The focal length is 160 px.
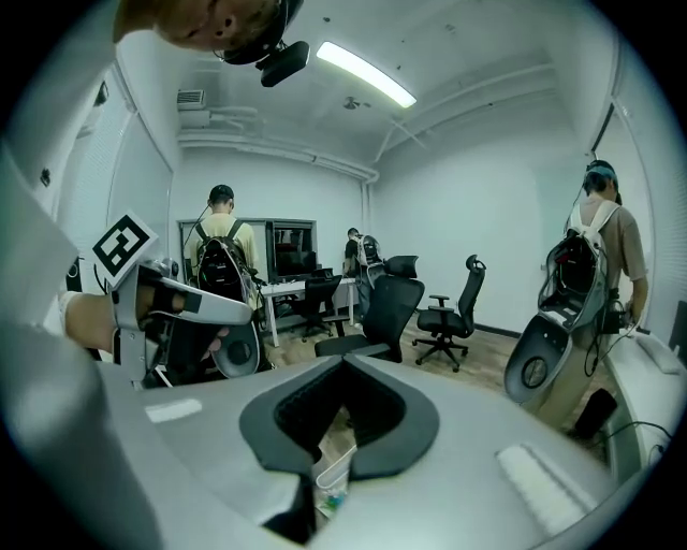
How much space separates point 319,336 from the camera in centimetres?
225.4

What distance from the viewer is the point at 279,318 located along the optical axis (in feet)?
9.345

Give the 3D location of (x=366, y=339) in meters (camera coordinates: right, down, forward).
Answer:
(0.214, 0.541, 1.329)

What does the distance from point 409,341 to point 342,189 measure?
9.608 ft

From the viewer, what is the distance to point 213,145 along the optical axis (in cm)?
155.1

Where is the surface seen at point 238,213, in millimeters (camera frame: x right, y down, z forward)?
(-1532, -945, 2116)

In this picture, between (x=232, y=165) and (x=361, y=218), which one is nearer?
(x=232, y=165)

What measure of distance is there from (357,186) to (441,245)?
208.8 centimetres

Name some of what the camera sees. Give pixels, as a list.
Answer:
- dustpan (334, 468)

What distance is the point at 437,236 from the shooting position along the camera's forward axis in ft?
7.872

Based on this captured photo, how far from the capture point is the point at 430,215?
7.995 ft

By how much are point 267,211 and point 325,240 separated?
1.110 metres

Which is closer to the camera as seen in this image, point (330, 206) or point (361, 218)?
point (330, 206)

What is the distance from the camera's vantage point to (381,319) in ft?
4.065

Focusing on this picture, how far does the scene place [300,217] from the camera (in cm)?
264.0

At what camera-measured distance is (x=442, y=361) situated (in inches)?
59.10

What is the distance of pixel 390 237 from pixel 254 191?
259.5 centimetres

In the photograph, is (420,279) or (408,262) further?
(420,279)
